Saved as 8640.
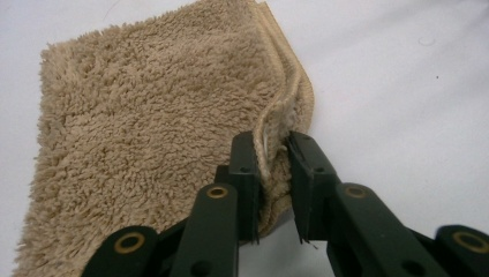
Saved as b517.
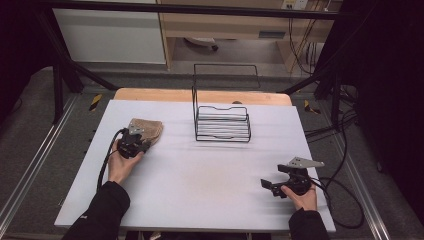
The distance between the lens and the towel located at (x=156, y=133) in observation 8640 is 3.8 inches.
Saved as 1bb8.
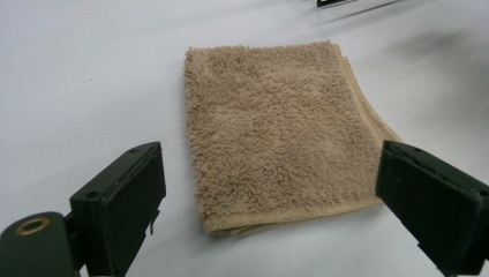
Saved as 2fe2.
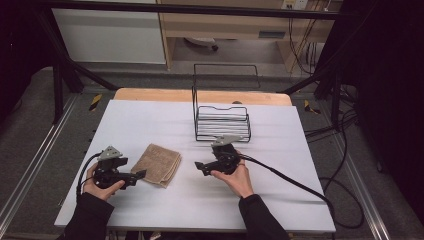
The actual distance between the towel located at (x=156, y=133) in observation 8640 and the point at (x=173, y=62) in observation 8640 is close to 1.9 inches.
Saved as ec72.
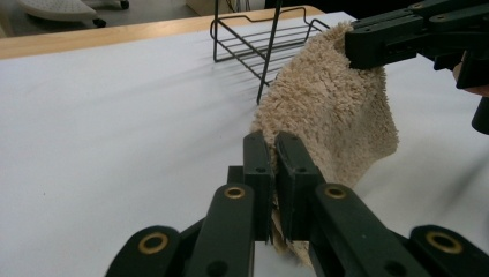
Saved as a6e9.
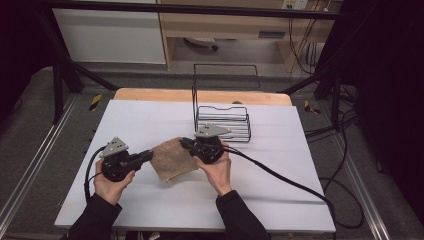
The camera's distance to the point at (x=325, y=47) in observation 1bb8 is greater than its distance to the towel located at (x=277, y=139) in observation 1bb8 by 1.9 inches.
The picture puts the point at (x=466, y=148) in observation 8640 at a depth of 4.5 inches.
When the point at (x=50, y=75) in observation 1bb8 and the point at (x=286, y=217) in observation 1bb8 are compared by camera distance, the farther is the point at (x=50, y=75) in observation 1bb8.
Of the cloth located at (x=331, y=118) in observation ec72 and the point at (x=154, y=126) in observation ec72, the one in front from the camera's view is the cloth located at (x=331, y=118) in observation ec72.
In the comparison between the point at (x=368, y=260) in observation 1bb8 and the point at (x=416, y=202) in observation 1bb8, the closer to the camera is the point at (x=416, y=202) in observation 1bb8.
